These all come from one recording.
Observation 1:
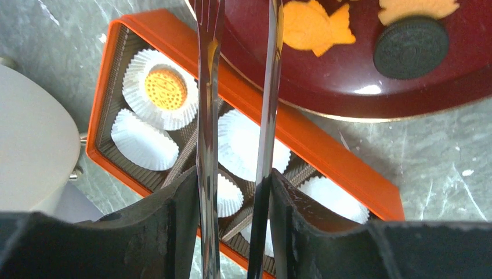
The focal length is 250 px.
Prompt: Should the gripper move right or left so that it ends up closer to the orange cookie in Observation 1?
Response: Left.

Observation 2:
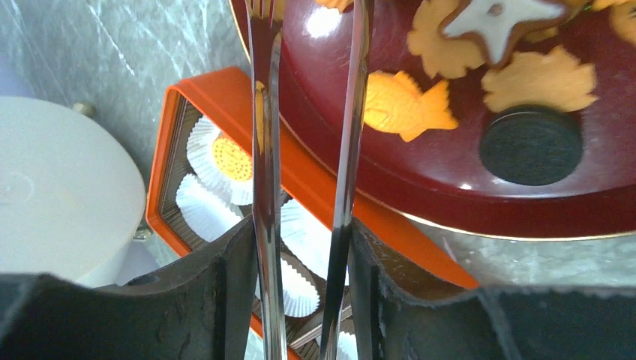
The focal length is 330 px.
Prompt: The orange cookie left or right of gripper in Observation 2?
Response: Right.

